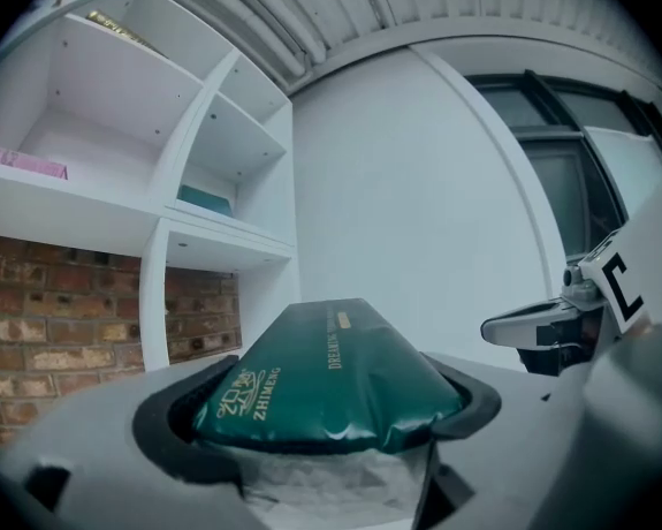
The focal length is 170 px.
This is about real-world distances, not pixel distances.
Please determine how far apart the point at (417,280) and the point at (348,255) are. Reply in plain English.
The distance is about 0.288 m.
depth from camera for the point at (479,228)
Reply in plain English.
Looks like 0.497 m.
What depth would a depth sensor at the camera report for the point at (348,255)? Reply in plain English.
About 0.718 m.
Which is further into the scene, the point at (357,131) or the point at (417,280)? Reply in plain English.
The point at (357,131), it's more distant.
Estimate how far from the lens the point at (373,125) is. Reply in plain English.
Close to 0.731 m.
